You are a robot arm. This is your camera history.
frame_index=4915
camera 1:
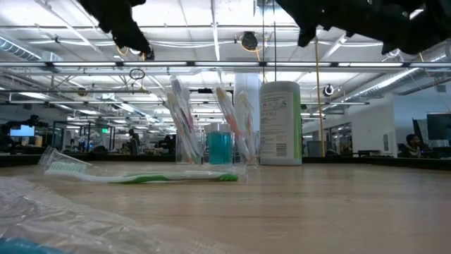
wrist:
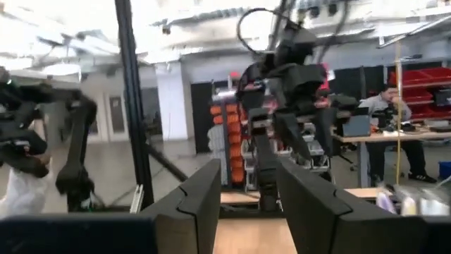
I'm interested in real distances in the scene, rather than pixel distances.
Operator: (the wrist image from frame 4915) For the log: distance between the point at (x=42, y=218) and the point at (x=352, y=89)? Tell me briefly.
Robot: That's roughly 16.9 feet.
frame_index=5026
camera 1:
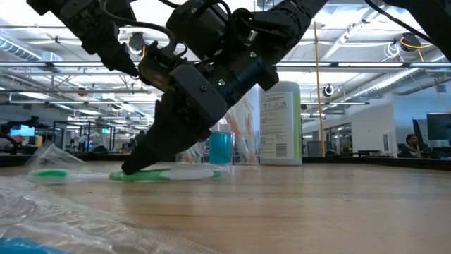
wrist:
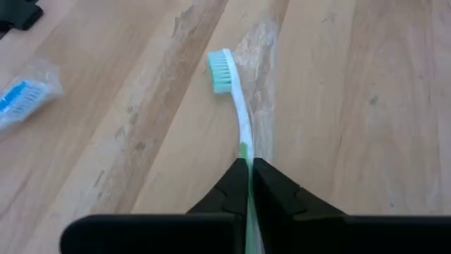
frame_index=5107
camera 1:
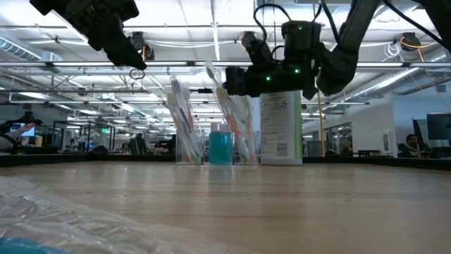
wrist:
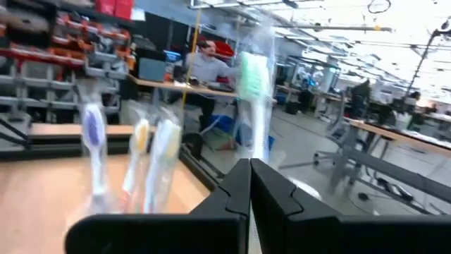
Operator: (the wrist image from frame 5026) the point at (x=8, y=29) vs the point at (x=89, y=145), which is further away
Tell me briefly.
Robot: Looks like the point at (x=8, y=29).
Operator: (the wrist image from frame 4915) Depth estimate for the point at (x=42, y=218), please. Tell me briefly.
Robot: The camera is 0.1 feet from the point at (x=42, y=218).
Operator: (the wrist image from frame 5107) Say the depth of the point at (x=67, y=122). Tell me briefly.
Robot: Estimated at 5.9 feet.
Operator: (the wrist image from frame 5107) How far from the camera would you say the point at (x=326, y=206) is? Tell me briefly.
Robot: Roughly 0.2 feet.
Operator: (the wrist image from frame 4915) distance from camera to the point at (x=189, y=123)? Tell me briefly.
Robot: I'd estimate 15.6 feet.
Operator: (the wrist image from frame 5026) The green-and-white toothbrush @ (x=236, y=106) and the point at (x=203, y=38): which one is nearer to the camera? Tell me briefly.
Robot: The nearer one is the green-and-white toothbrush @ (x=236, y=106).
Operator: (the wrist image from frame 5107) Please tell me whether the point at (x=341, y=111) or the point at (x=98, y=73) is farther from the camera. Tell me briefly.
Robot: The farther one is the point at (x=341, y=111).
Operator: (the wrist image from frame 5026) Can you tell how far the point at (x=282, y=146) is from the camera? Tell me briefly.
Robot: About 0.4 feet from the camera.
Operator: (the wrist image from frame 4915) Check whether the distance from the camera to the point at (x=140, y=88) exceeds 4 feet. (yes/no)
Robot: No.
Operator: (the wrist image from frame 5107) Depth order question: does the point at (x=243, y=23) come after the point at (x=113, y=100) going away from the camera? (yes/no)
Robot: Yes.
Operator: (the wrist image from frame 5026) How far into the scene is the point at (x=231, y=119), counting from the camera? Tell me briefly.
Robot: That's 0.4 feet.
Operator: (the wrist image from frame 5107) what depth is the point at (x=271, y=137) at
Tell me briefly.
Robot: Maybe 11.6 feet.
